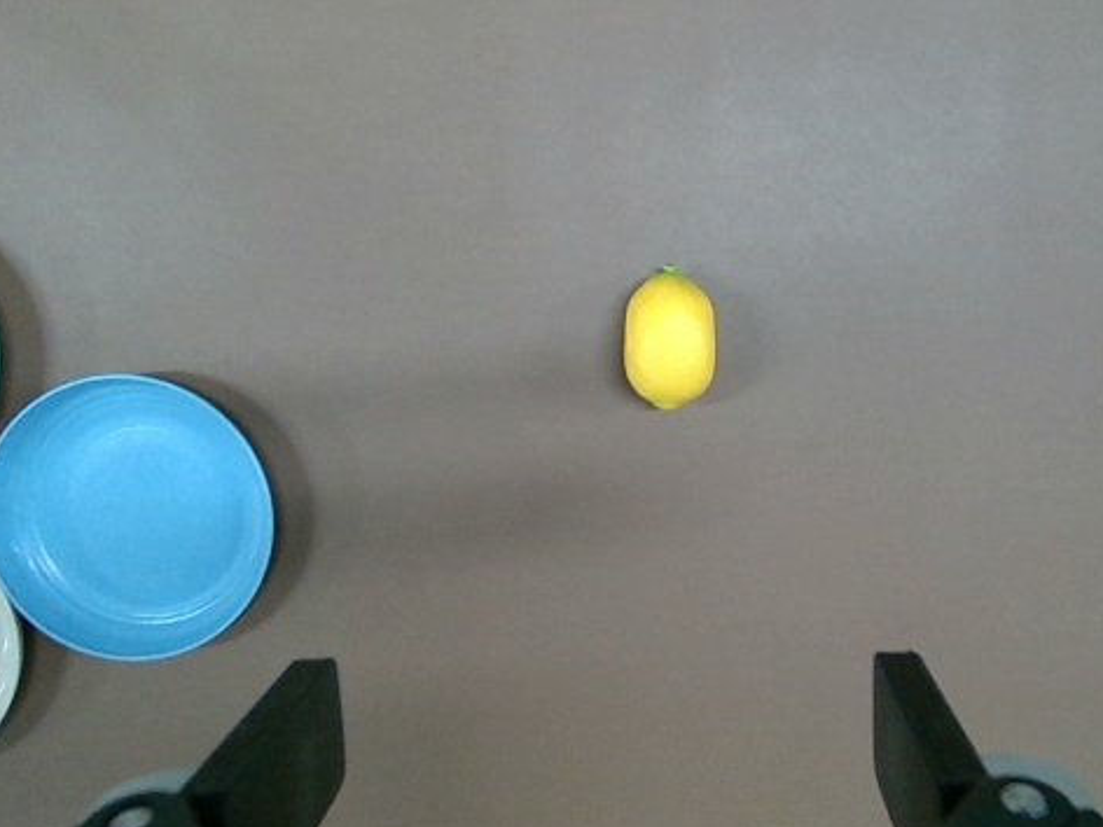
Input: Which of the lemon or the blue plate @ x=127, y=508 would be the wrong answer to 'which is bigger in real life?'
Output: the lemon
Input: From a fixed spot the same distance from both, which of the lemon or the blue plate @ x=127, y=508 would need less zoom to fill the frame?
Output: the blue plate
